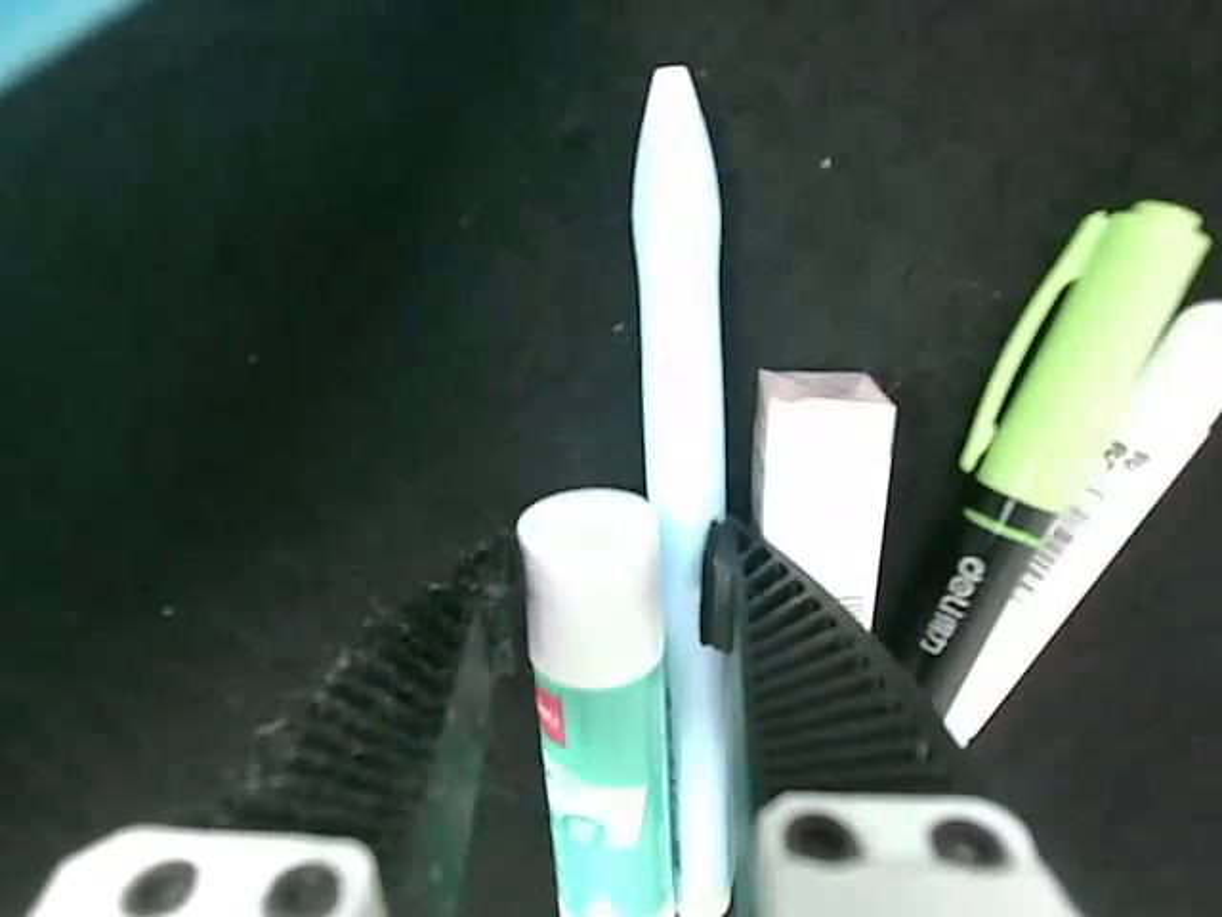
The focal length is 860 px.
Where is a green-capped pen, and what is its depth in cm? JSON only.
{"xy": [1121, 276], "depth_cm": 11.4}
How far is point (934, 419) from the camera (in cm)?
12.8
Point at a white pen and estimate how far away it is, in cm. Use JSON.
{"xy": [676, 201], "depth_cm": 11.1}
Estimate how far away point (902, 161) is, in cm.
11.4
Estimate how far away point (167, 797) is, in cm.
15.3
